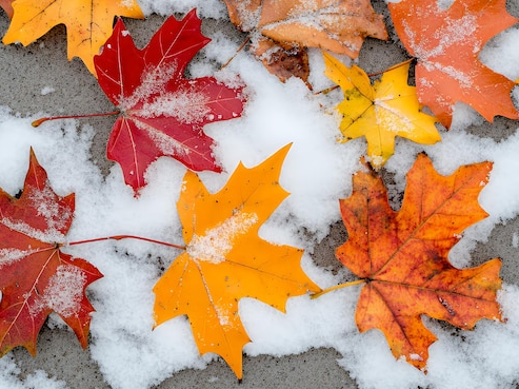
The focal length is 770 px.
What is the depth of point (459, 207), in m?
0.388
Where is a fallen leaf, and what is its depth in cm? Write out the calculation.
Location: (230, 259)
Opposite edges: (204, 352), (282, 148)
Apparent size = √((282 − 204)² + (352 − 148)²) = 218 px
Physical size ≈ 11.2 cm
Distance from the camera = focal length × physical size / apparent size = 770 × 11.2 / 218 = 39.6 cm
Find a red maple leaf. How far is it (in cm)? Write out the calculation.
Location: (162, 98)
Opposite edges: (154, 35), (168, 155)
Apparent size = √((168 − 154)² + (155 − 35)²) = 121 px
Physical size ≈ 6.2 cm
Distance from the camera = focal length × physical size / apparent size = 770 × 6.2 / 121 = 39.5 cm
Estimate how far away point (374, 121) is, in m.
0.401
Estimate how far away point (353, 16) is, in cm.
39.8
